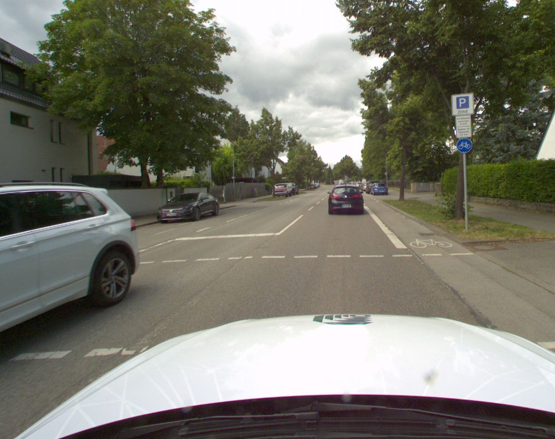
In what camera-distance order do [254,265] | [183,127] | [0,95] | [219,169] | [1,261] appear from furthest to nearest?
[219,169]
[183,127]
[0,95]
[254,265]
[1,261]

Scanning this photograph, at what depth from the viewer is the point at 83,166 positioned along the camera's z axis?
26055 millimetres

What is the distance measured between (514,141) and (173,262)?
1162 inches

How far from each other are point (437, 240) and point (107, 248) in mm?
7197

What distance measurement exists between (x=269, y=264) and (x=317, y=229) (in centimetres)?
493

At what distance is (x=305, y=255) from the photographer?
7.56 meters

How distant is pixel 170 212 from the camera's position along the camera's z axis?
17588 millimetres

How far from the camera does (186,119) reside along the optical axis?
25332 millimetres

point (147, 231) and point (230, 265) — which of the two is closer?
point (147, 231)

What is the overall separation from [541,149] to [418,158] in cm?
1663

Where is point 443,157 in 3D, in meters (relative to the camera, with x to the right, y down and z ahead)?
(19.50, -7.01, 38.06)

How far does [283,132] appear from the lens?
41873 mm

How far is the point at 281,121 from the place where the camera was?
40966 millimetres

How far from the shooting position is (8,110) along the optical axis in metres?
19.3

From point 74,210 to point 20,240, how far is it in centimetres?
90

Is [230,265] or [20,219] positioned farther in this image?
[230,265]

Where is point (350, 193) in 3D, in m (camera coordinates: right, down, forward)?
(3.43, -1.20, 15.96)

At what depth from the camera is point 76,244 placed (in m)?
4.62

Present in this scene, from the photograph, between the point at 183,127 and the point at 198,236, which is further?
the point at 183,127

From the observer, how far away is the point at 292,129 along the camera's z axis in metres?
41.5

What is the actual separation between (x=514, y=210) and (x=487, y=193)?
135 inches

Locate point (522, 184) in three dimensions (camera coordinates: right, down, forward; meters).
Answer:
(10.34, -1.40, 13.28)

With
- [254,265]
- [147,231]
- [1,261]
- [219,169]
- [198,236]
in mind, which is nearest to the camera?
[1,261]
